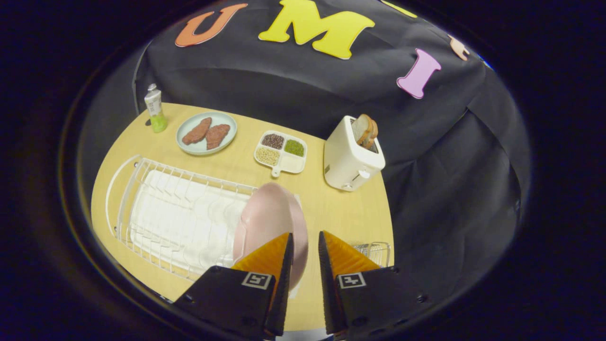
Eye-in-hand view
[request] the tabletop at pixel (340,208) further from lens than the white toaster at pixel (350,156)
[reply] Yes
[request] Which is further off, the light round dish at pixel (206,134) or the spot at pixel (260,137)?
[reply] The spot at pixel (260,137)
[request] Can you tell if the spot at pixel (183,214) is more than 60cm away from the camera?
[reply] No
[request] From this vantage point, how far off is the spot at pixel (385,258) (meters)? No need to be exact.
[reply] 0.39m
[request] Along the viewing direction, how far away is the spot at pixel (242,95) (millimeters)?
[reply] 498mm
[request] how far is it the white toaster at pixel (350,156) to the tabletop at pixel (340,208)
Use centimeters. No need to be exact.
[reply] 20cm
